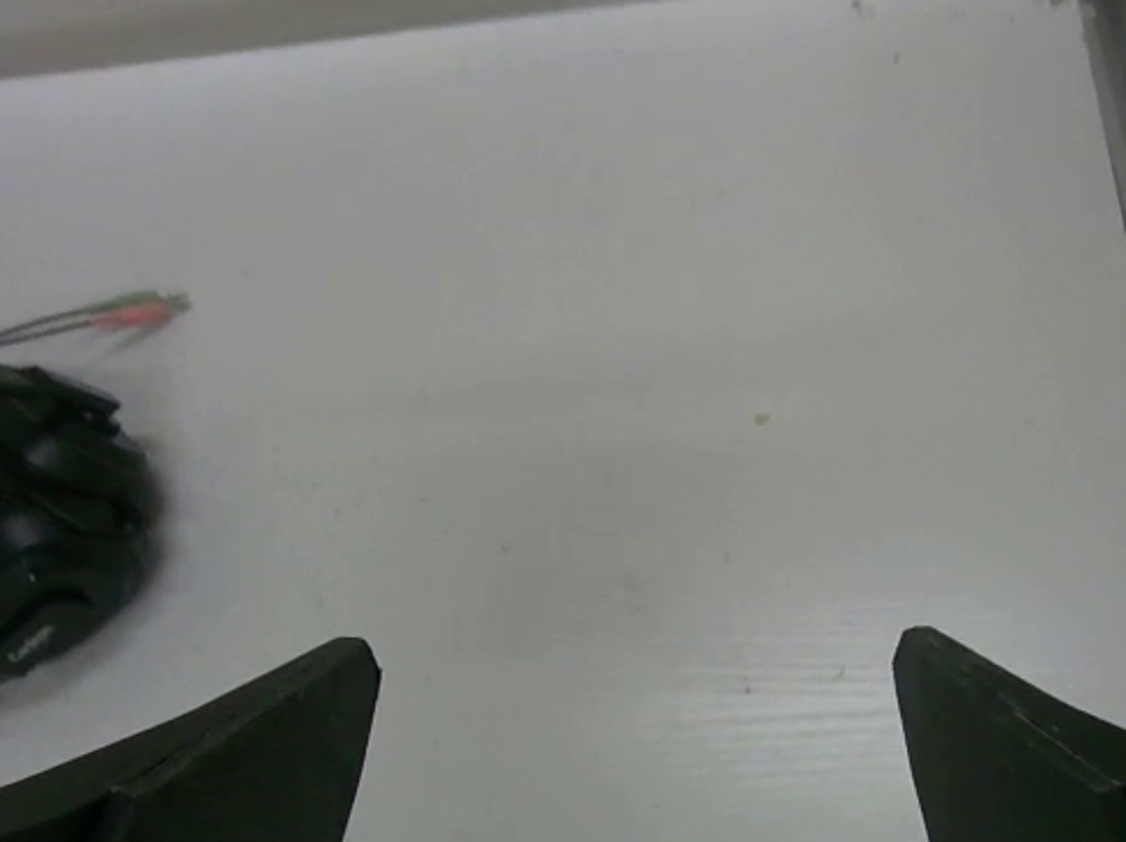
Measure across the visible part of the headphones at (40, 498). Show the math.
Physical span: about 13.1 cm
Edge pixels: (40, 369), (40, 661)
Apparent span = 661 - 369 = 292 px
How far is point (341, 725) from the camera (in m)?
0.134
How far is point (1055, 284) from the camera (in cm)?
41.7
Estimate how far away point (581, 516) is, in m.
0.409
